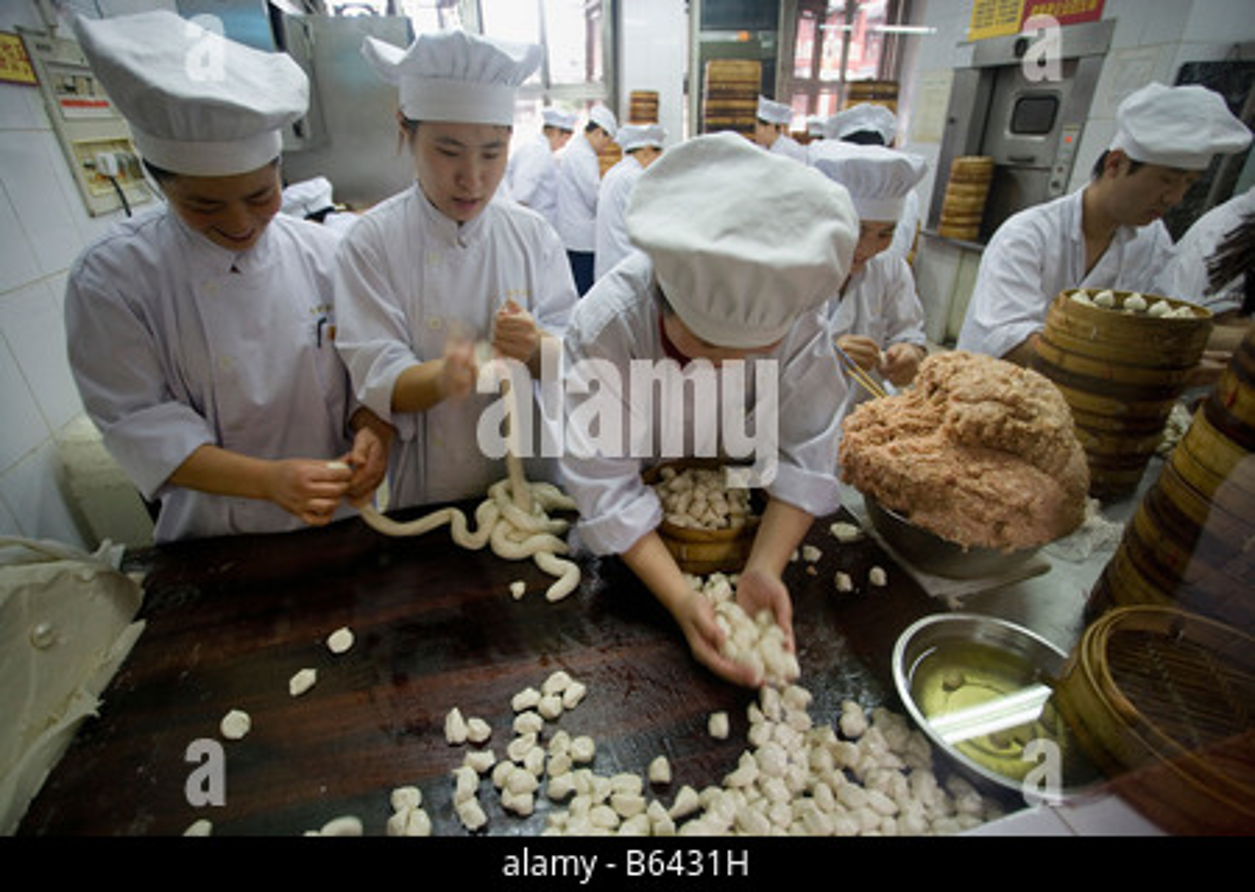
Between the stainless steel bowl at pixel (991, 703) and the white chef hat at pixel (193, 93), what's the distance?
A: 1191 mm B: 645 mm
A
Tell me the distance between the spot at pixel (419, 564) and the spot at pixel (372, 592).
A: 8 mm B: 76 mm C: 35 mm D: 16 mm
B
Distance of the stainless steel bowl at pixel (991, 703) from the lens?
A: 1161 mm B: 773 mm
B
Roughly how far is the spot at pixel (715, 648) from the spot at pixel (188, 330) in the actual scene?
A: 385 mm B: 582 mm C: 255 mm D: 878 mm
D
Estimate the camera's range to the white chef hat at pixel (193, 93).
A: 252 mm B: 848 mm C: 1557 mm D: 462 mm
B
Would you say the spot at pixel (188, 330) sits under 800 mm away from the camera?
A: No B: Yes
A
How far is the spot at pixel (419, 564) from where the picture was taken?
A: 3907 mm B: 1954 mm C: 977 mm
C
